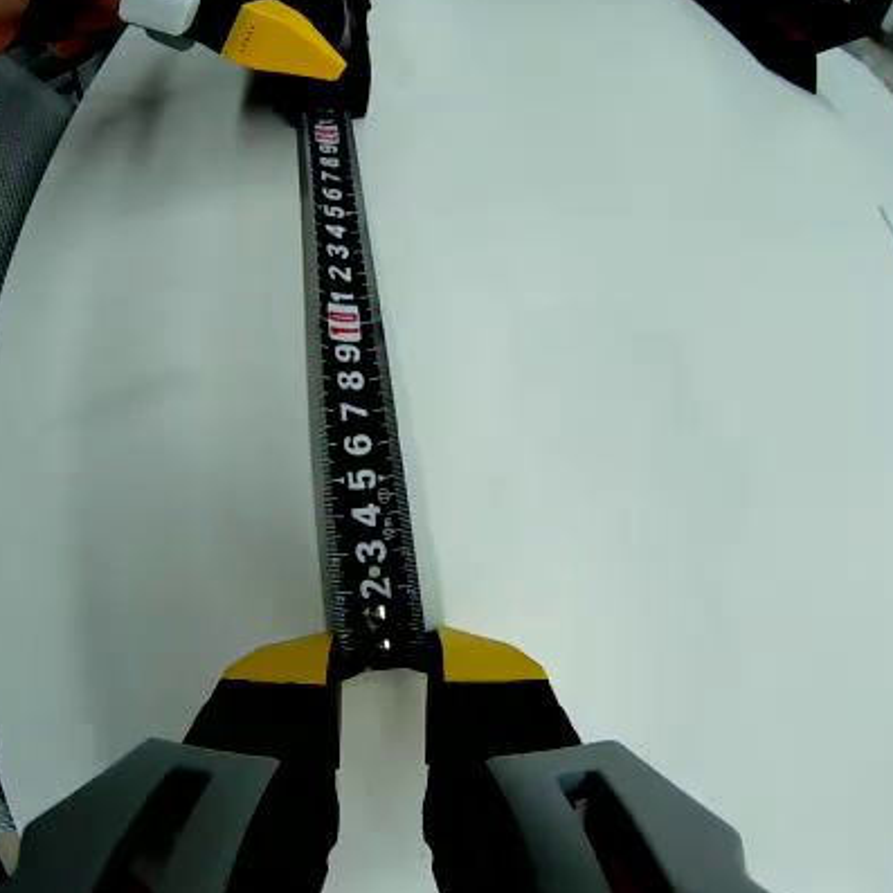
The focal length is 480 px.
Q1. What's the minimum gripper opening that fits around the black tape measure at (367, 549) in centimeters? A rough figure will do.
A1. 2 cm

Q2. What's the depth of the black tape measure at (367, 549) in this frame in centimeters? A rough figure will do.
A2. 11 cm

